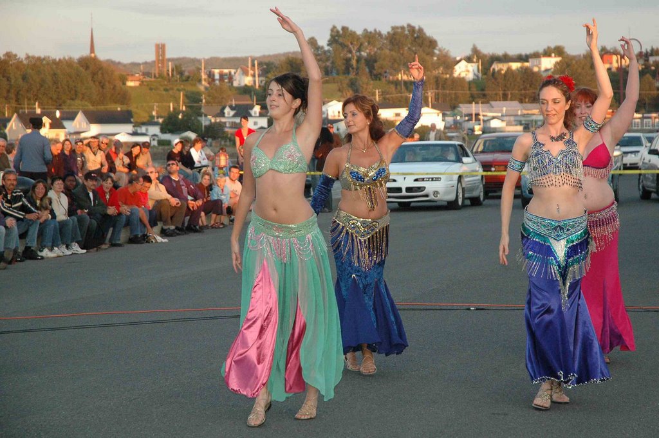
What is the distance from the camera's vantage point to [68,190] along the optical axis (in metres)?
15.1

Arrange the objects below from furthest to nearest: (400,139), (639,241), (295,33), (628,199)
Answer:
1. (628,199)
2. (639,241)
3. (400,139)
4. (295,33)

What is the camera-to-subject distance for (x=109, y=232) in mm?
16047

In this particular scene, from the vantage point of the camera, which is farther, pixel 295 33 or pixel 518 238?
pixel 518 238

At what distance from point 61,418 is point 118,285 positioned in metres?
5.71

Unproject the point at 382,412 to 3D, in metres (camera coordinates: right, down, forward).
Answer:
(0.32, 1.16, 5.58)

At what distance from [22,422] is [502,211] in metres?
3.24

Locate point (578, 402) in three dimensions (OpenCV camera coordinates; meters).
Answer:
(1.56, 1.15, 5.80)

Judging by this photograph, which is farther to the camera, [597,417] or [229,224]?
[229,224]

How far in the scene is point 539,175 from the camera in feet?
19.8

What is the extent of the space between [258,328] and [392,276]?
5.94 m

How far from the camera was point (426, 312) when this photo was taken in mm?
8828

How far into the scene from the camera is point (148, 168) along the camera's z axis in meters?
17.7

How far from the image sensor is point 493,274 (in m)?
11.4

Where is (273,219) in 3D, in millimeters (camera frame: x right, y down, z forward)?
(-342, 0, 5645)

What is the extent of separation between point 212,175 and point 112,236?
15.1 feet

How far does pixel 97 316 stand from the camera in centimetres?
897

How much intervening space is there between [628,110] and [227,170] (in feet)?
49.3

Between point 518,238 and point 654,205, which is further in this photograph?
point 654,205

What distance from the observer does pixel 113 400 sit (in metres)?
5.86

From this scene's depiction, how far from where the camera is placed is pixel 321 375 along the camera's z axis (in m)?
5.55

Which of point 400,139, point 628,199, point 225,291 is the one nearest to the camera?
point 400,139

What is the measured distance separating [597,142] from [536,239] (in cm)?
127
